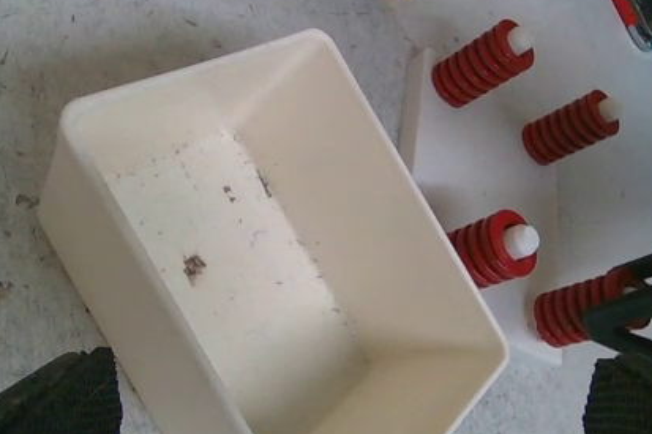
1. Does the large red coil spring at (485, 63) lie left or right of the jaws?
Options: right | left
right
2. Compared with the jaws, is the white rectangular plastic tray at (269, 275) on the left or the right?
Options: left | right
left
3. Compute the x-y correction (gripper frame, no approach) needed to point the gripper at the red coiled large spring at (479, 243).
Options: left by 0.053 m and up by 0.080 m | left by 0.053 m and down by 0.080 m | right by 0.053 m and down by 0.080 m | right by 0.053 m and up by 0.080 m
right by 0.053 m and down by 0.080 m
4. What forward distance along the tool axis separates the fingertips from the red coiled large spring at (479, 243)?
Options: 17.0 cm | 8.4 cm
17.0 cm
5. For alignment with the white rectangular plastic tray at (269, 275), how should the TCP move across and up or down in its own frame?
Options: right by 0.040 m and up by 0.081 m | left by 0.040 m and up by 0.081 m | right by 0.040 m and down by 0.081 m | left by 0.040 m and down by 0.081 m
left by 0.040 m and down by 0.081 m
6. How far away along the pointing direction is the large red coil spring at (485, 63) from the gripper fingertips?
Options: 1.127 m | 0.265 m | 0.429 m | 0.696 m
0.265 m
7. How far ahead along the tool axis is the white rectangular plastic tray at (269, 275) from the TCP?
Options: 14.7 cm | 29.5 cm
14.7 cm
